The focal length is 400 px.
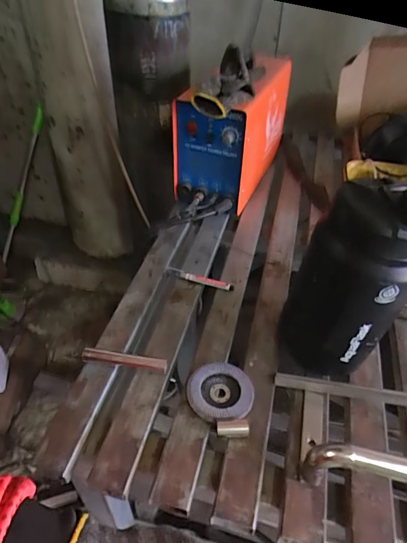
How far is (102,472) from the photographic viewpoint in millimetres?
476

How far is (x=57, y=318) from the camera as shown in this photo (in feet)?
5.343

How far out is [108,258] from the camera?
5.479ft

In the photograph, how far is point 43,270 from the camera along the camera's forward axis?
5.506 feet

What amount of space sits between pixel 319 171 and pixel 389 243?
24.53 inches

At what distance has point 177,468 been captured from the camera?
480 millimetres

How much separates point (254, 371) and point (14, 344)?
1.155 metres

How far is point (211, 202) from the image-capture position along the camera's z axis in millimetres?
828

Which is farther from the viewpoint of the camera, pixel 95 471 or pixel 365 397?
pixel 365 397

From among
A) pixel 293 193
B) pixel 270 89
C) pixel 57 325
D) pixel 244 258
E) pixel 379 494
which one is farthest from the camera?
pixel 57 325

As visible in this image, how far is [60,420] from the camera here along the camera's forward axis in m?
0.519

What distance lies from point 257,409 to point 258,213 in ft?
1.527

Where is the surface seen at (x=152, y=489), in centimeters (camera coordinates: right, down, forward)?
(-5.9, 25.2, 46.4)

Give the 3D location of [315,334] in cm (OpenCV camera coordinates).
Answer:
(15.1, 8.5, 53.8)

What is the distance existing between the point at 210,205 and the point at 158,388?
40.4 cm

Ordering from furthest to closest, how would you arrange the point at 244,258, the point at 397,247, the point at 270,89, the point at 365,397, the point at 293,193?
1. the point at 293,193
2. the point at 270,89
3. the point at 244,258
4. the point at 365,397
5. the point at 397,247

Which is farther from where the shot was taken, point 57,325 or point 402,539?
point 57,325

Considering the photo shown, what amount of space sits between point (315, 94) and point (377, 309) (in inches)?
40.60

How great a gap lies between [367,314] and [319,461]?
17.6 cm

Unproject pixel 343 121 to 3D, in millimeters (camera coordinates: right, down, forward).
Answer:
(380, -410, 1090)

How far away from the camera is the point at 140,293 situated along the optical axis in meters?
0.673

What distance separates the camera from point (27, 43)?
1.134 metres

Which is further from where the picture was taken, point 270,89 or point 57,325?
point 57,325
